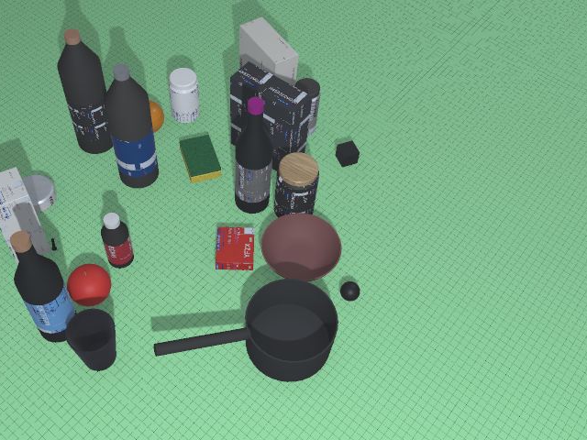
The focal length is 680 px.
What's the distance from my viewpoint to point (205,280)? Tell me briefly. I'd estimate 1.38 m.
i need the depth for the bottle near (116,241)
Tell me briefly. Roughly 1.30 m from the viewpoint.
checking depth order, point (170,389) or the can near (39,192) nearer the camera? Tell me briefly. Point (170,389) is closer.
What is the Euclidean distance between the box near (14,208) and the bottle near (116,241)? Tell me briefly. My estimate is 0.20 m.
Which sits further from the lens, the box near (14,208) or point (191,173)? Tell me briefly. It would be point (191,173).
